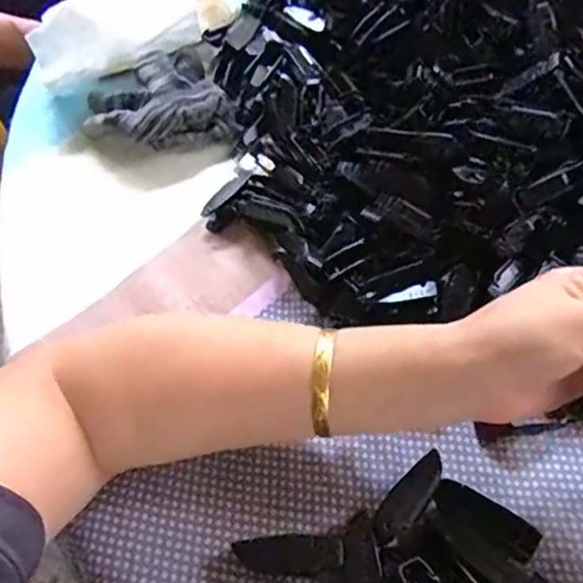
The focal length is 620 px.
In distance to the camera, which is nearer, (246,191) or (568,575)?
(568,575)

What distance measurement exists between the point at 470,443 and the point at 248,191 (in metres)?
0.218

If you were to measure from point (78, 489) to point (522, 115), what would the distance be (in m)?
0.340

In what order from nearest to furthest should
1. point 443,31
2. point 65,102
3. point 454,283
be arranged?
1. point 454,283
2. point 443,31
3. point 65,102

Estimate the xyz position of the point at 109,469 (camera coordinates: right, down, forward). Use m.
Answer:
(-0.092, 0.090, 0.304)

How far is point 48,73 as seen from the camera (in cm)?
51.8

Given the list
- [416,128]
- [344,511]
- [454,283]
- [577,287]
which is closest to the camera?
[577,287]

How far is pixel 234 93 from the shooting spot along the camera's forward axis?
490mm

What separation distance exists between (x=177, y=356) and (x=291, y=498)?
0.348ft

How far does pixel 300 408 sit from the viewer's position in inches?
12.01

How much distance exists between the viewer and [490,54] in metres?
0.445

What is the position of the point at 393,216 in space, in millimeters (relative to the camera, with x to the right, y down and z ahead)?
(63, -45, 389)

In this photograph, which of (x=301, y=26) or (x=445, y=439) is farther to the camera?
(x=301, y=26)

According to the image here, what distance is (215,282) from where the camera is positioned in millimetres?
411

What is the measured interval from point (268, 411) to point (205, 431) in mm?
32

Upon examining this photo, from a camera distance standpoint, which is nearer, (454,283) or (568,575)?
(568,575)

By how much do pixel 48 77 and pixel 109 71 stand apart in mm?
51

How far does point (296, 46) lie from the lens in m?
0.507

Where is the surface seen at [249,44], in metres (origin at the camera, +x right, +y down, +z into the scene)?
(-0.034, -0.194, 0.517)

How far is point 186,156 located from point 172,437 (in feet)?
0.820

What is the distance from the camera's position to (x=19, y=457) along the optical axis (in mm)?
266

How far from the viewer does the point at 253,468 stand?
0.338 m

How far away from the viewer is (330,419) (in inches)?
11.87
